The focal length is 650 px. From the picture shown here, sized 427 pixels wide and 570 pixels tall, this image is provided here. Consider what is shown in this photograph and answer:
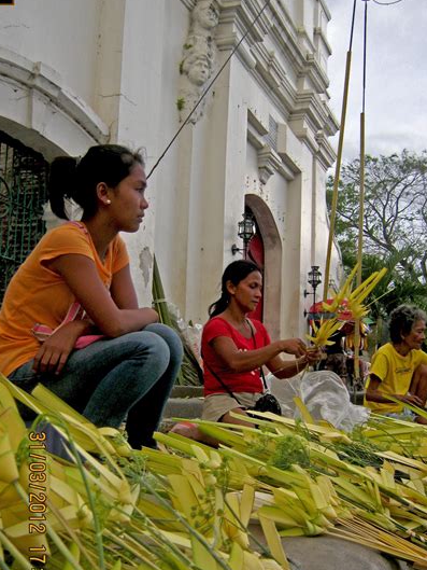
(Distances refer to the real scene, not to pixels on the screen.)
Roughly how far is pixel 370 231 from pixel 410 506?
26.2 meters

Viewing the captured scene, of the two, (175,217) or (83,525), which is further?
(175,217)

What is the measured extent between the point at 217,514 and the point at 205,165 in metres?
6.78

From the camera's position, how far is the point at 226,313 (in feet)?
10.9

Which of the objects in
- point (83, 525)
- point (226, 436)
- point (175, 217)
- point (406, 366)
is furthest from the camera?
point (175, 217)

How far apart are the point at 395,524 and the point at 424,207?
27.1 m

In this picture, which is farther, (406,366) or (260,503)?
(406,366)

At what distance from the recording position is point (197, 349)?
6.51m

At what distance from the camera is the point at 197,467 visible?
120 cm

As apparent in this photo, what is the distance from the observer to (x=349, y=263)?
23204mm

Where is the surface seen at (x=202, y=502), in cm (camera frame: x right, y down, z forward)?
(-2, 33, 98)

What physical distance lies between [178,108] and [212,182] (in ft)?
3.11

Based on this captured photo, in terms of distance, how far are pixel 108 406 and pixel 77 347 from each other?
0.68 feet

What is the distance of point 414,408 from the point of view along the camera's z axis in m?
2.43

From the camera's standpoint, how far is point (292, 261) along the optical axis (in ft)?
34.5

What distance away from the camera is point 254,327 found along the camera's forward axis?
3.50 m

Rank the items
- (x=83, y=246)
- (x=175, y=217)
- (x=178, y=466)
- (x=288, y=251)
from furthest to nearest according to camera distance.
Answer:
1. (x=288, y=251)
2. (x=175, y=217)
3. (x=83, y=246)
4. (x=178, y=466)

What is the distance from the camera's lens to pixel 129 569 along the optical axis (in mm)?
783

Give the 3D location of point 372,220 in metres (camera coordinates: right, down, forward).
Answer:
(6.59, -2.67, 26.82)

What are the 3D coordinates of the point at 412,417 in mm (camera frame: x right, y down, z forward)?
(1046, 696, 3383)

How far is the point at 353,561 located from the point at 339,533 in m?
0.12

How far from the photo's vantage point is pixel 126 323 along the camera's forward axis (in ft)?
6.67

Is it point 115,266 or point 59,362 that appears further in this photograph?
point 115,266
